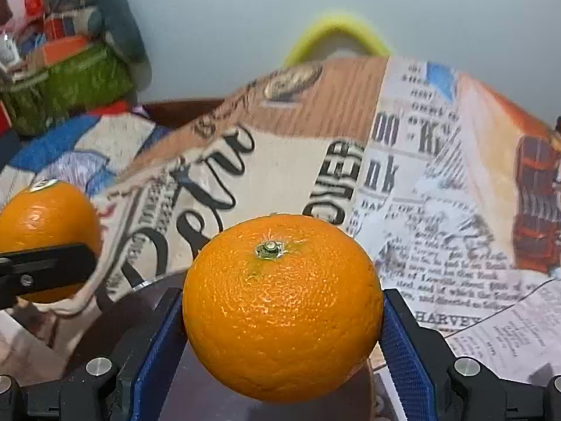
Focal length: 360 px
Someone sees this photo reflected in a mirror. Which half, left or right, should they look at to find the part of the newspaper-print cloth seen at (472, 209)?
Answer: Left
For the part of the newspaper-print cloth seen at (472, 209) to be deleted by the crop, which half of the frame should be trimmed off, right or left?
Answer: Right
